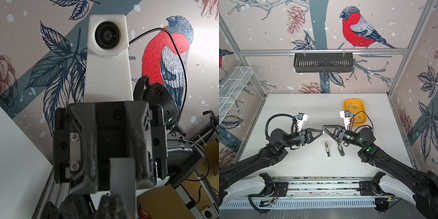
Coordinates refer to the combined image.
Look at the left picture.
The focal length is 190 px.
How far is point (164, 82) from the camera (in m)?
0.68
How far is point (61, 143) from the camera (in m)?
0.17
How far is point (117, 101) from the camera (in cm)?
17.2
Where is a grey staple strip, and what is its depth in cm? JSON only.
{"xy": [122, 175], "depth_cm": 9.4}
